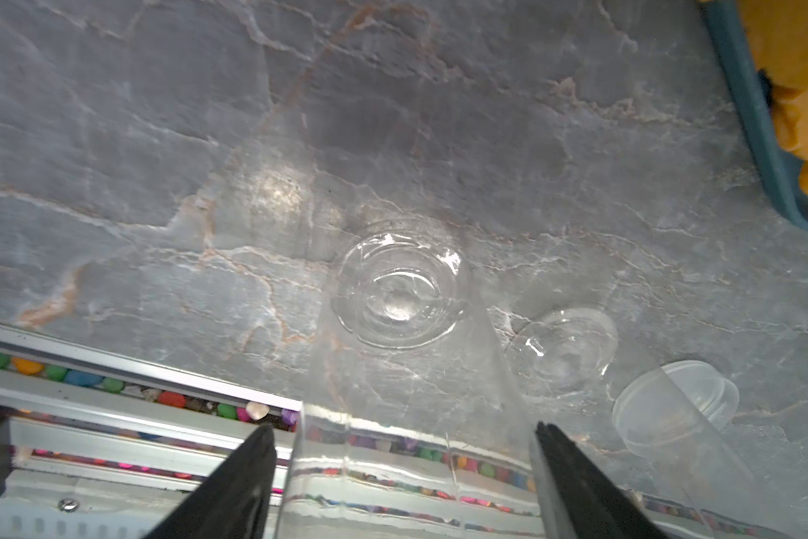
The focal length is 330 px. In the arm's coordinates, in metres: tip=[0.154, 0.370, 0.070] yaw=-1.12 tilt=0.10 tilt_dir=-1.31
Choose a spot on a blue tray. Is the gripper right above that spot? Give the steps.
Blue tray: at (771, 160)
Spot straight below the gripper: (393, 310)
Gap right in the image ≈ 0.130 m
Gap up in the image ≈ 0.065 m
Image right, in the arm's axes = (cos(yaw), sin(yaw)) = (cos(-1.12), sin(-1.12)) = (0.436, -0.900)
Image up, in the arm's axes = (-sin(yaw), cos(yaw)) = (0.900, 0.436)
Move = gap right × image right + gap up × image up = 0.130 × (0.436, -0.900) + 0.065 × (0.900, 0.436) = (0.115, -0.089) m
New position = tip + move = (0.154, 0.370) + (0.115, -0.089) = (0.269, 0.281) m
Distance to move = √(0.115² + (-0.089)²) = 0.145 m
Lined up (within 0.02 m)? 0.145 ≥ 0.02, so no
